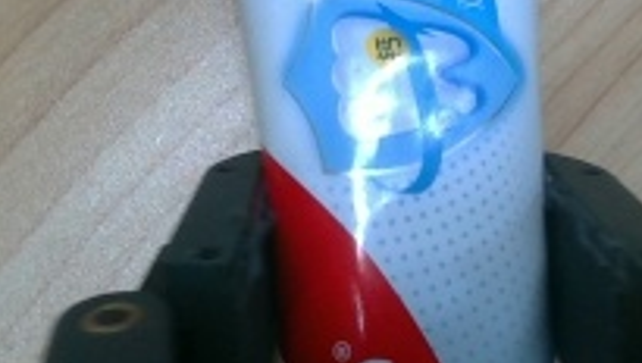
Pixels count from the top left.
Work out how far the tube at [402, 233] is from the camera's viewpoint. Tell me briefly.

Approximately 77 millimeters.

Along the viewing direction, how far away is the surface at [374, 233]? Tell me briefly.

Roughly 77 millimeters.

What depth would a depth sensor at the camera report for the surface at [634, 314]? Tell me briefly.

That's 69 millimeters.

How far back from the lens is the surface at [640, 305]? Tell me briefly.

Around 69 millimeters.

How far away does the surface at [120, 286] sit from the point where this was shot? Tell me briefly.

Estimated at 111 millimeters.

